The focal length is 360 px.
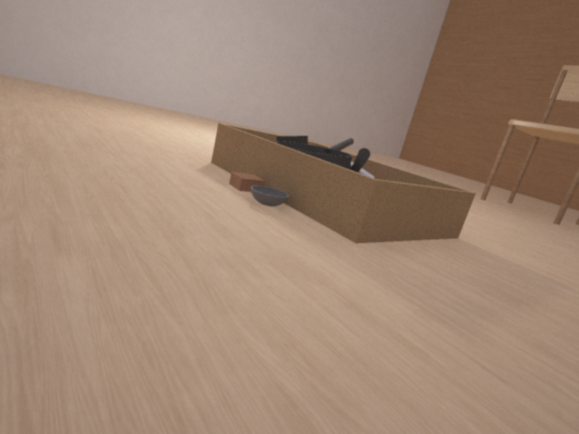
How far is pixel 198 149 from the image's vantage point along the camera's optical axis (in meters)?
1.28

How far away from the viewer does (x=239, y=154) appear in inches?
38.12

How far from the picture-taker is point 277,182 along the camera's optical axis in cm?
84.0

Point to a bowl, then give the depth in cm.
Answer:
(269, 199), 73.6 cm

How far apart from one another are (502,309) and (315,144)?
898 mm

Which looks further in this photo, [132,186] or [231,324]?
[132,186]

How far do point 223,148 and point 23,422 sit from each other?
0.89 m

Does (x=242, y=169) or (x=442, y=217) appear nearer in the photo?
(x=442, y=217)

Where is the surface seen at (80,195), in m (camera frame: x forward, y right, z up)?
(0.549, -0.317, 0.032)

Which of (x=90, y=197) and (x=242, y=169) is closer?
(x=90, y=197)

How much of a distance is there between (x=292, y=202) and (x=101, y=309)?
532 mm

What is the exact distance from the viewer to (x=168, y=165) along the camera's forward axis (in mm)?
903

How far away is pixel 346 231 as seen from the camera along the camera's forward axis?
677 mm

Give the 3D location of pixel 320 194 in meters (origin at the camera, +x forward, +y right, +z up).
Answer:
(0.730, 0.063, 0.045)

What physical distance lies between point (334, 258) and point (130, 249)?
0.29m

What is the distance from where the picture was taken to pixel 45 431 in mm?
193

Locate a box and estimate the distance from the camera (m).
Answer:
(244, 181), 0.828 m

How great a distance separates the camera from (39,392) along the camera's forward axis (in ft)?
0.70

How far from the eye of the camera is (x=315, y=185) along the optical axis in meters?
0.74
